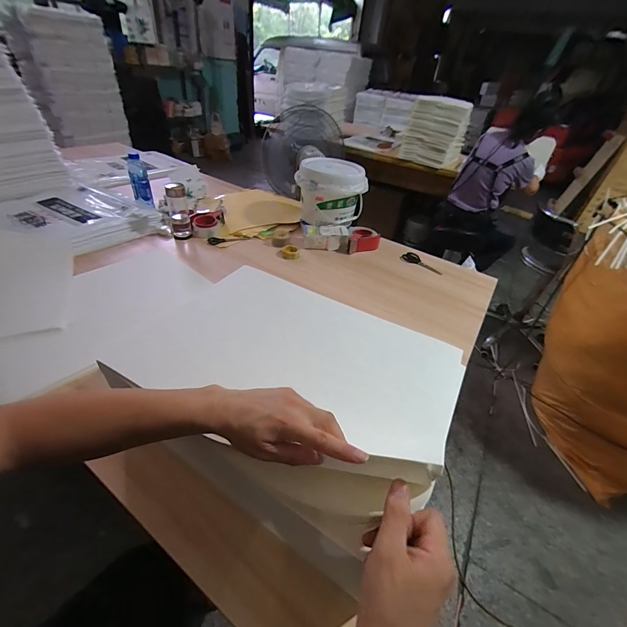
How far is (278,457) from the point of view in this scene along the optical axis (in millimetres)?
338

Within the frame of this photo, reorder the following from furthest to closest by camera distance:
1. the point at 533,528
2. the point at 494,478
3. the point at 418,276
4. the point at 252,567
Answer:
the point at 494,478 → the point at 533,528 → the point at 418,276 → the point at 252,567

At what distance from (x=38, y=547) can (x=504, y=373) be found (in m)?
2.309

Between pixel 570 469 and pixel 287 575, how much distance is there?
5.341 ft

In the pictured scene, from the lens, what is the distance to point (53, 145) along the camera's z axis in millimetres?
1177

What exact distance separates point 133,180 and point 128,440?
4.279 feet

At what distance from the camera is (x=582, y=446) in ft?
4.674

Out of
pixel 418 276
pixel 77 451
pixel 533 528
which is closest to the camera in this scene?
pixel 77 451

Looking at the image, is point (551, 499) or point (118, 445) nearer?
point (118, 445)

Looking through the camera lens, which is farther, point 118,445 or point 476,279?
point 476,279

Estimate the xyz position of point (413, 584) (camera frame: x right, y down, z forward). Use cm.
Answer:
(8.1, 22.1, 25.2)

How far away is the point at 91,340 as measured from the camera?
73.0 centimetres

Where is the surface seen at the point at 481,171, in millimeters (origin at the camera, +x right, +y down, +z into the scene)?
(997, -843, 1830)

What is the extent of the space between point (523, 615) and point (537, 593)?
0.098 m

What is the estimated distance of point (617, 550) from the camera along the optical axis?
1.194 m

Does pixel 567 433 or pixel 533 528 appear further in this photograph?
pixel 567 433

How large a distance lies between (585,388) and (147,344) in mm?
1717

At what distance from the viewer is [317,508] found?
34.0cm

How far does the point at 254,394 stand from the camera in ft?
1.246

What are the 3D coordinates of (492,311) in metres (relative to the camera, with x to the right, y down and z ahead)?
(1.318, -0.013, 2.279)

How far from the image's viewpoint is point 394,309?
978mm

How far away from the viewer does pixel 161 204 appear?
1.280m

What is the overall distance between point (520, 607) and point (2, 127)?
2389 mm
